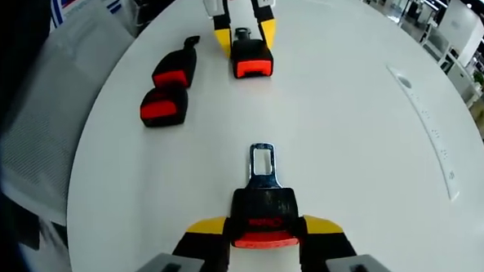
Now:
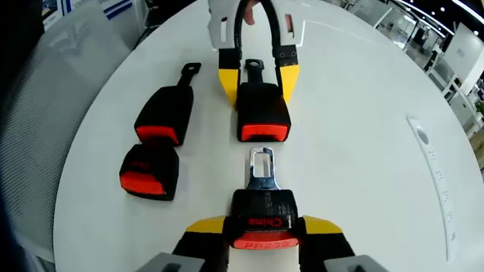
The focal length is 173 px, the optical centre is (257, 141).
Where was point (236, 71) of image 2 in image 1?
[227, 30]
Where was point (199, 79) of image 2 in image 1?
[199, 48]
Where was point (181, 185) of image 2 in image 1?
[190, 113]
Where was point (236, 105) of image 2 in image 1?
[231, 56]
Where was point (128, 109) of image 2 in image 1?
[141, 75]
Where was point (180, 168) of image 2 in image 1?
[189, 103]
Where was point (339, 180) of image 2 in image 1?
[321, 104]
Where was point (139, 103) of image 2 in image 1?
[151, 69]
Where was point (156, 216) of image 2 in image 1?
[168, 140]
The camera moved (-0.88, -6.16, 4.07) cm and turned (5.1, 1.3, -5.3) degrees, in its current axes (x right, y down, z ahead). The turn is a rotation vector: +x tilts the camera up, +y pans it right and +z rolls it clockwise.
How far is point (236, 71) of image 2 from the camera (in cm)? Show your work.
In image 1: (227, 30)
Lens distortion: too large to triangulate
Depth by eye: about 16.8 cm
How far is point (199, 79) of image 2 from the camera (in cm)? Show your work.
In image 1: (199, 48)
Lens distortion: too large to triangulate
Depth by eye: about 22.7 cm
